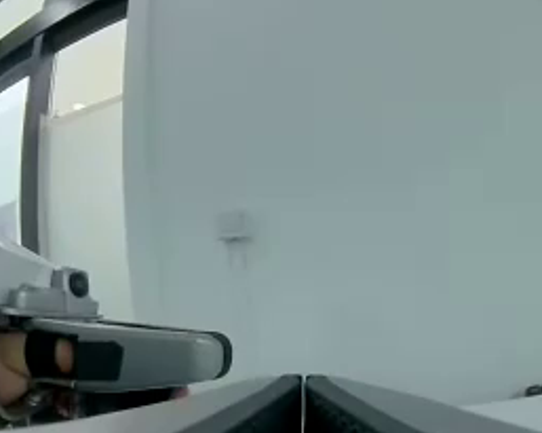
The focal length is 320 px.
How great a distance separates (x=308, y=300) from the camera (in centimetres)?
83.8

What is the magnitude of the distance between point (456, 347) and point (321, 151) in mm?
645

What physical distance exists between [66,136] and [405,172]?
1734mm

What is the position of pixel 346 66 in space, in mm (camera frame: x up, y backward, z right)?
(431, -848, 210)

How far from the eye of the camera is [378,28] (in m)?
0.829

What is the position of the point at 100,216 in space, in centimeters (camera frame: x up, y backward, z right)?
(0.3, -149.2, -83.8)

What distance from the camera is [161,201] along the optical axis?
985mm

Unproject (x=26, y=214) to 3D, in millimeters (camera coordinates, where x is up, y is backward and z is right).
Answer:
(18, -1557, -1347)

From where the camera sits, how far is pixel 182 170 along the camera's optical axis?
972 mm

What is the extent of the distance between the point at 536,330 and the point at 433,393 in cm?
33.4

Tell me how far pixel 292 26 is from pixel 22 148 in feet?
5.294

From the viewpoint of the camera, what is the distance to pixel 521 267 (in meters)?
0.682

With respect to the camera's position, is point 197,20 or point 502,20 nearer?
point 502,20

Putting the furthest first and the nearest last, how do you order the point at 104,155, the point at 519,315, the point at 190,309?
the point at 104,155, the point at 190,309, the point at 519,315

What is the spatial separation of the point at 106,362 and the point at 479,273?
2.785 ft

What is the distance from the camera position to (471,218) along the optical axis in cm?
73.0

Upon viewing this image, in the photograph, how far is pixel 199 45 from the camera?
98.9 centimetres

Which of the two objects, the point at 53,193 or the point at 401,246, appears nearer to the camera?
the point at 401,246

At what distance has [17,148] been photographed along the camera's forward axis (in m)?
1.709

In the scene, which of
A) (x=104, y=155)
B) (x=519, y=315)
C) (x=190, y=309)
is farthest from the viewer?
(x=104, y=155)

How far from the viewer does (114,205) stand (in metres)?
1.466

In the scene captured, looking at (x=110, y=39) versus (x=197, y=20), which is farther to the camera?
(x=110, y=39)

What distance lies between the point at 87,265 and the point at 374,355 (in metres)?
1.407
